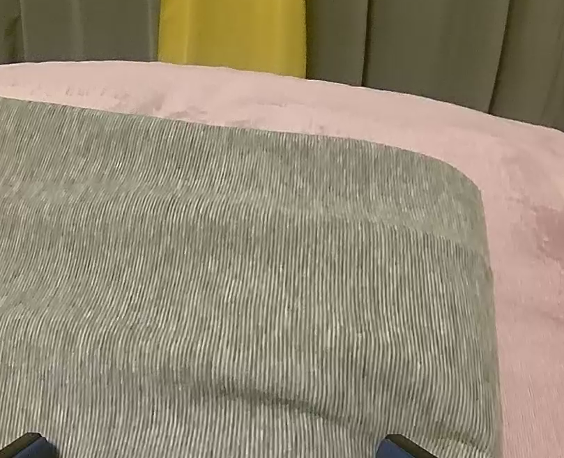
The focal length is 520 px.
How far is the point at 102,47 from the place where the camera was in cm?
107.6

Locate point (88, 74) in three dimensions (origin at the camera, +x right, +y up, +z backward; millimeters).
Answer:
(-166, 143, -429)

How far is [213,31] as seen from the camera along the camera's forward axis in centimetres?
102.6

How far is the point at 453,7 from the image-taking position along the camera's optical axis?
948 millimetres

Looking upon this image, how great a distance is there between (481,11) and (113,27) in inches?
30.44

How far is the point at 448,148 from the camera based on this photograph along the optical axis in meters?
0.337

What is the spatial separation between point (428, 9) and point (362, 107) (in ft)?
2.329

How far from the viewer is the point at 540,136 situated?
39.8cm

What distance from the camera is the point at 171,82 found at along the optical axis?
1.355 ft

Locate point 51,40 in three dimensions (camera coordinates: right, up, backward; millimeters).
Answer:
(-510, 457, -1065)

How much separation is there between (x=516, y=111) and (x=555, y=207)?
2.876ft

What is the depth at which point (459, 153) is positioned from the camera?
0.331 m

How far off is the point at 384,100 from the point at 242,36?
71.1 cm

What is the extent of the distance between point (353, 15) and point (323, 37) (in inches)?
3.13

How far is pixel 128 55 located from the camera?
1089 mm

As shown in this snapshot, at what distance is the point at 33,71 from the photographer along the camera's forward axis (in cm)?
44.0

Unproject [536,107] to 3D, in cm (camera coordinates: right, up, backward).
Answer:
(56.6, 28.8, -103.7)
